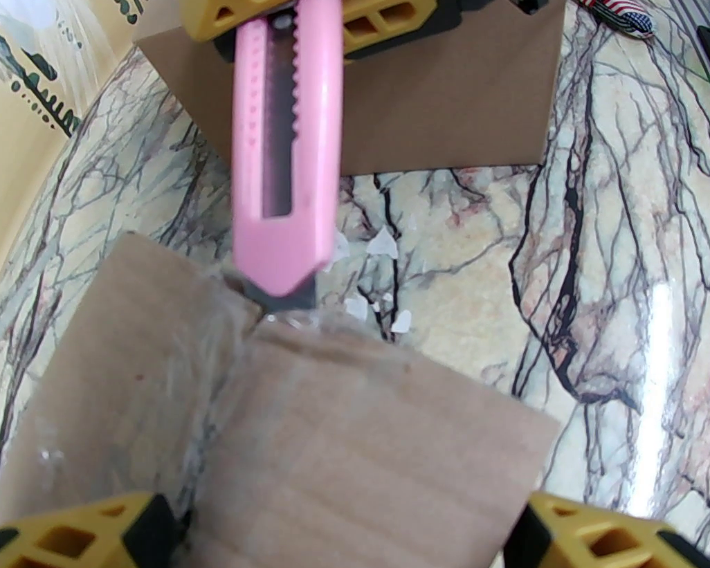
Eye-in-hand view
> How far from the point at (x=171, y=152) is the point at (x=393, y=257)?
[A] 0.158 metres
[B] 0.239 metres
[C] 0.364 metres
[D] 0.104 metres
B
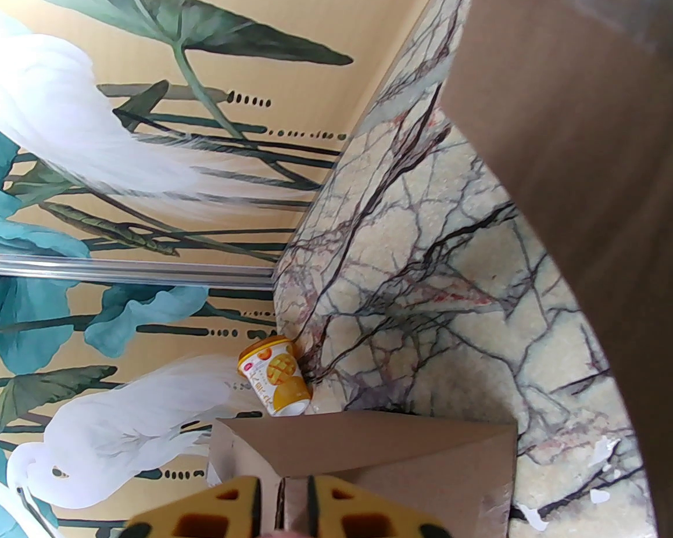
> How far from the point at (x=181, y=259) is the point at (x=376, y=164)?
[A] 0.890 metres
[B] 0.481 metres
B
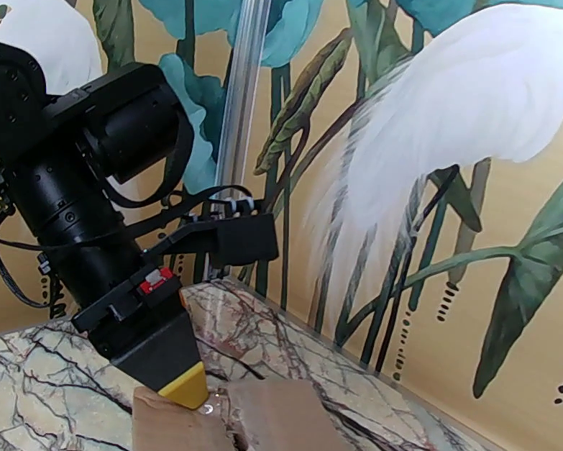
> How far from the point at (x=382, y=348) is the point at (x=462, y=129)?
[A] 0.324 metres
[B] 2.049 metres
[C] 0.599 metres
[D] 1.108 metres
A
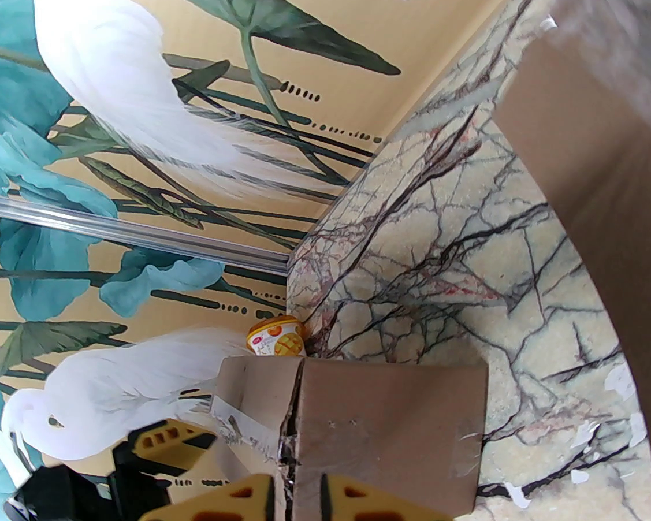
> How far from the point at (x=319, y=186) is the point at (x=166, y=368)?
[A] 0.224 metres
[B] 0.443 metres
B
